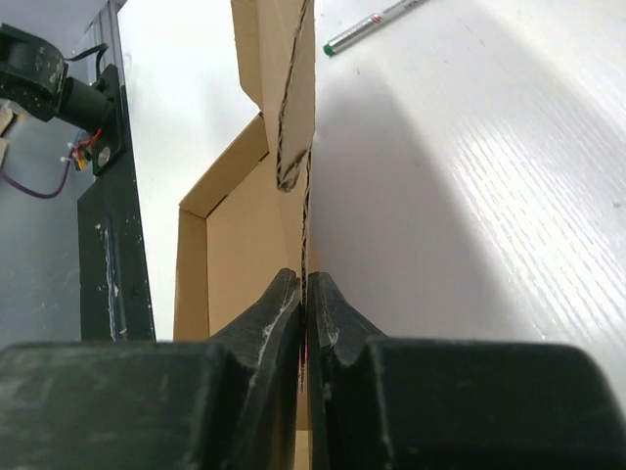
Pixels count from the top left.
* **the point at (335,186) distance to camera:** 30.5 cm
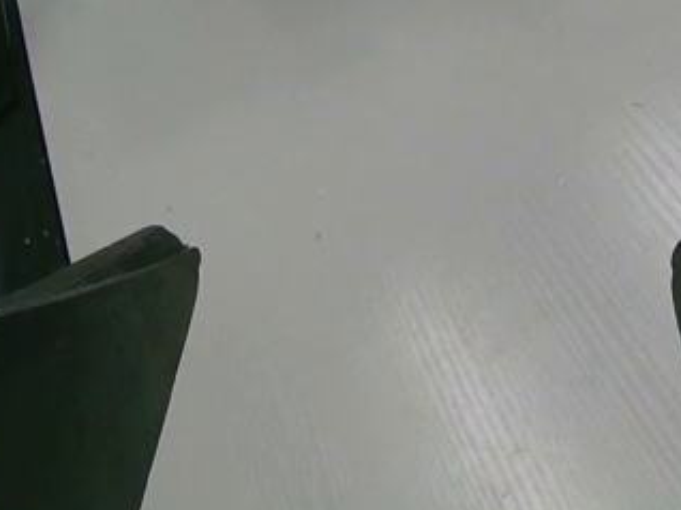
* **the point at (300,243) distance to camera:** 42.1 cm
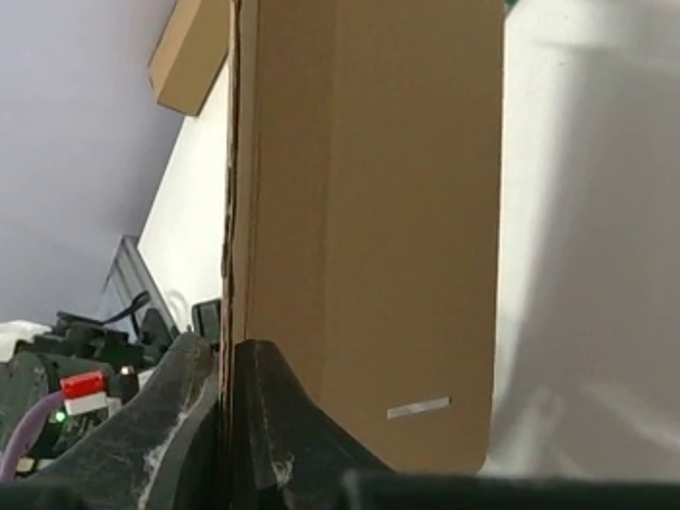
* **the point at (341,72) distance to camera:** 23.3 cm
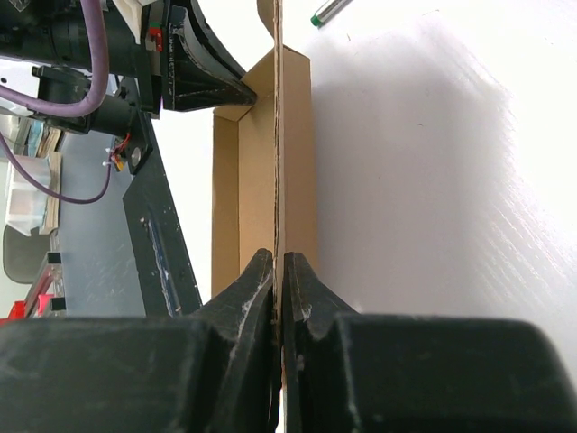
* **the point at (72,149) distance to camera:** 86.3 cm
